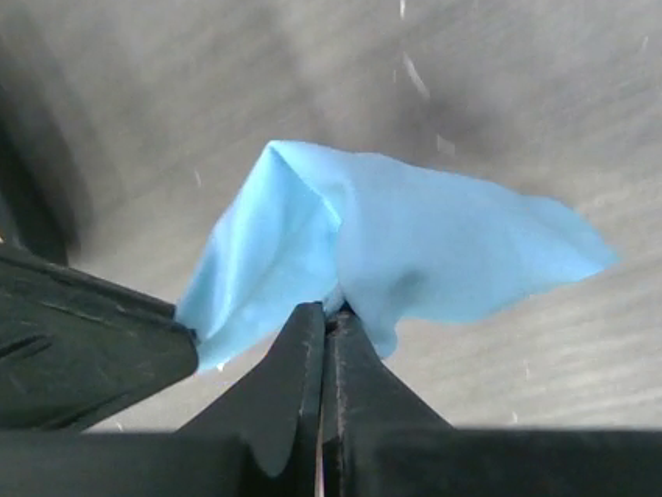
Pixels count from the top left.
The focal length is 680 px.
**Question:** Is the surface at (577, 151) farther from the camera than the surface at (25, 106), or is it the other way around?
A. the surface at (25, 106)
B. the surface at (577, 151)
**Answer:** A.

**Question:** If you measured straight from the surface at (183, 357) to the surface at (612, 63) with a ruler, what would you get?
A. 16.0 centimetres
B. 9.6 centimetres
**Answer:** A.

**Question:** Looking at this photo, what's the depth of the surface at (622, 324)?
A. 23.1 centimetres
B. 9.3 centimetres
C. 14.7 centimetres
**Answer:** A.

**Question:** How far back from the lens is the surface at (612, 63)?
A. 21.3 centimetres
B. 10.1 centimetres
**Answer:** A.

**Question:** What is the depth value of the surface at (183, 357)?
A. 27.9 centimetres
B. 9.7 centimetres
C. 16.5 centimetres
**Answer:** C.

**Question:** What distance separates the surface at (631, 204) from the camera?
A. 12.1 centimetres
B. 40.5 centimetres
C. 22.1 centimetres
**Answer:** C.

**Question:** What's the depth to the surface at (374, 83)?
A. 48.7 centimetres
B. 24.8 centimetres
**Answer:** B.

